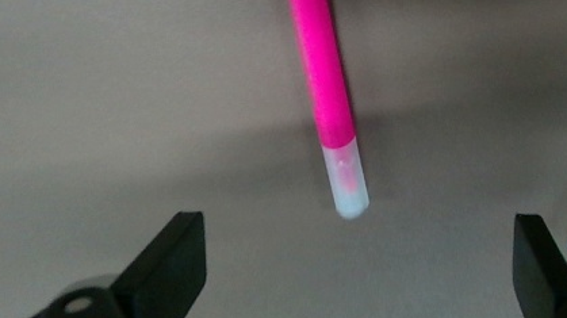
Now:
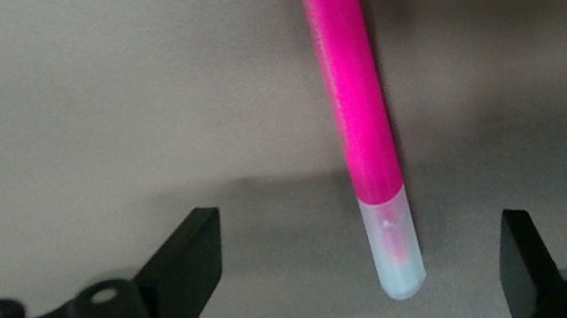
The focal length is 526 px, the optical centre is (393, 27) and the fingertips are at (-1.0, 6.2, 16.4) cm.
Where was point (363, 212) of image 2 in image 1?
[324, 152]
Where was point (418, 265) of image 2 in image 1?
[364, 195]
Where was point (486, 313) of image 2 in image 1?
[414, 234]
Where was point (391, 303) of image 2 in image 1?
[343, 221]
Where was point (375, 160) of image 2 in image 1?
[334, 116]
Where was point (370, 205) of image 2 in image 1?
[329, 148]
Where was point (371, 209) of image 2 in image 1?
[330, 151]
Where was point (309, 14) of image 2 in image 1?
[292, 12]
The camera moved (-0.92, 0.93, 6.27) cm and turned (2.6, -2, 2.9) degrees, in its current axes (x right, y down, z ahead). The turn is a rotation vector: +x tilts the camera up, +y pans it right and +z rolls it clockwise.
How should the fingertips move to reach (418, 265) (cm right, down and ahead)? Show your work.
Match in image 1: (364, 195)
Lens distortion: small
Corrected for the turn = (364, 195) rotated by (-2.6, 2, -2.9) degrees = (391, 222)
Disparity in y = 222 - 265 = -43 px
Pixels from centre = 222 - 27 = 195 px
Depth = (focal length * move down - pixels from centre * move ahead) / disparity = (526 * 0.93 - 195 * 6.27) / (-43) = (489.18 - 1222.65) / (-43) = -733.47 / (-43) = 17.1 cm
Right of the camera = (x - centre x) * depth / focal length = (418 - 393) * 17.1 / 526 = 0.8 cm
Down from the camera = (y - centre y) * depth / focal length = (265 - 27) * 17.1 / 526 = 7.7 cm
From the fingertips = (right, down, depth) - fingertips = (0.8, 7.7, 17.1) - (-1.0, 6.2, 16.4) = (1.8, 1.5, 0.7) cm
Between the fingers? maybe
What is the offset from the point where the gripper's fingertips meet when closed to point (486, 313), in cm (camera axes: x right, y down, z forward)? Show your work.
Match in image 1: (414, 234)
Lens distortion: small
Corrected for the turn = (414, 234) rotated by (-2.6, 2, -2.9) degrees = (444, 261)
Disparity in y = 261 - 313 = -52 px
Pixels from centre = 261 - 27 = 234 px
Depth = (focal length * move down - pixels from centre * move ahead) / disparity = (526 * 0.93 - 234 * 6.27) / (-52) = (489.18 - 1467.18) / (-52) = -978 / (-52) = 18.8 cm
Right of the camera = (x - centre x) * depth / focal length = (486 - 393) * 18.8 / 526 = 3.3 cm
Down from the camera = (y - centre y) * depth / focal length = (313 - 27) * 18.8 / 526 = 10.2 cm
From the fingertips = (right, down, depth) - fingertips = (3.3, 10.2, 18.8) - (-1.0, 6.2, 16.4) = (4.3, 4.0, 2.4) cm
Between the fingers? no
